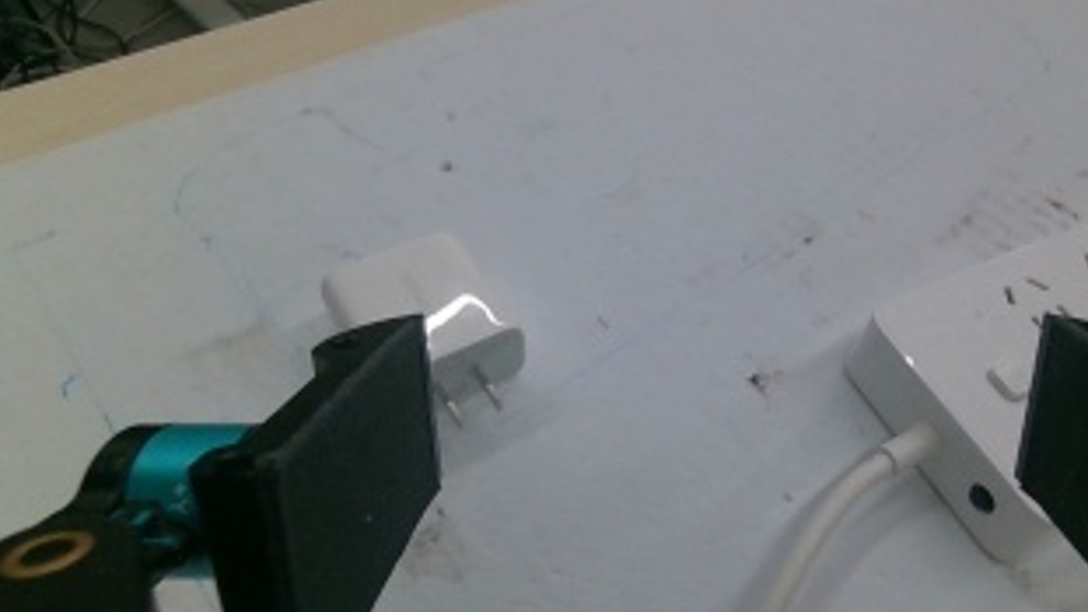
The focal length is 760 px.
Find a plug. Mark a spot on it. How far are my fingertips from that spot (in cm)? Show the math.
Where the fingertips would meet: pixel (730, 392), depth ≈ 11.2 cm
Plug: pixel (421, 278), depth ≈ 23.8 cm
Forward = object depth − fingertip depth = 23.8 − 11.2 = 12.6 cm
Right of the fingertips ≈ -8.5 cm
Down from the fingertips ≈ -2.9 cm
Distance = √(forward² + right² + down²) = √(12.6² + (-8.5)² + (-2.9)²) = 15.5 cm
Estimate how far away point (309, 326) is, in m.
0.253
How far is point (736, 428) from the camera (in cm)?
24.7
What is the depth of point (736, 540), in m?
0.222
